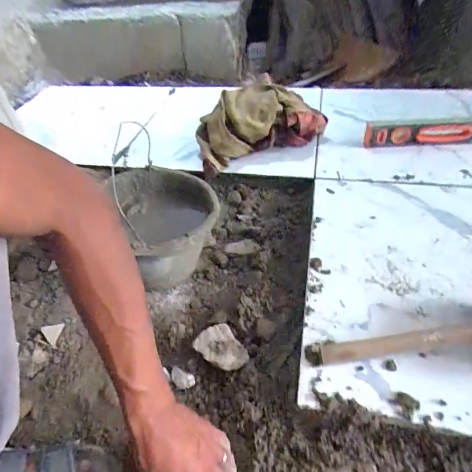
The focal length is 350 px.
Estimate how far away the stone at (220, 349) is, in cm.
54.0
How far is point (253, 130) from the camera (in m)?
0.803
